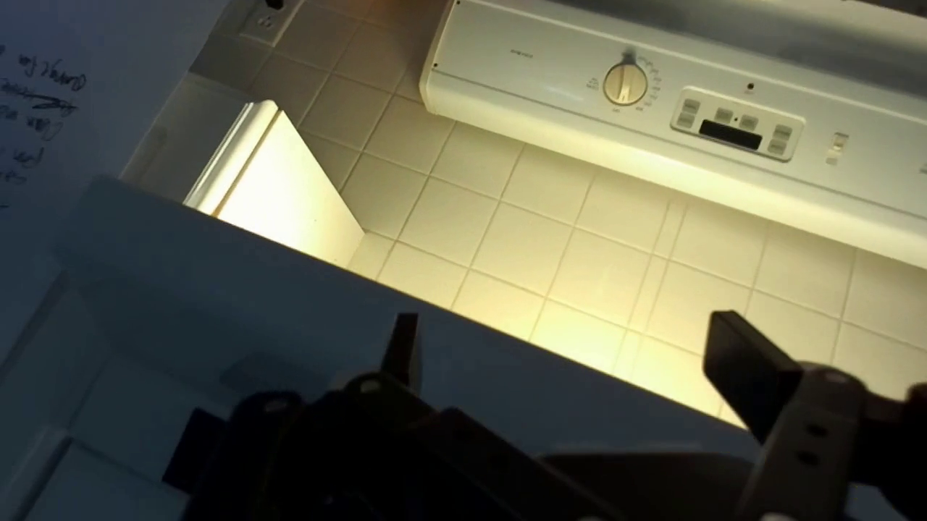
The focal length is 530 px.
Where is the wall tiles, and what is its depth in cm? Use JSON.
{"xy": [522, 268], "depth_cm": 77.5}
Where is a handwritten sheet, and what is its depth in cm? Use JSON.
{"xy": [40, 137], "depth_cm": 43.9}
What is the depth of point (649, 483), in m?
0.088
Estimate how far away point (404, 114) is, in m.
0.849
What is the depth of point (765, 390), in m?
0.130
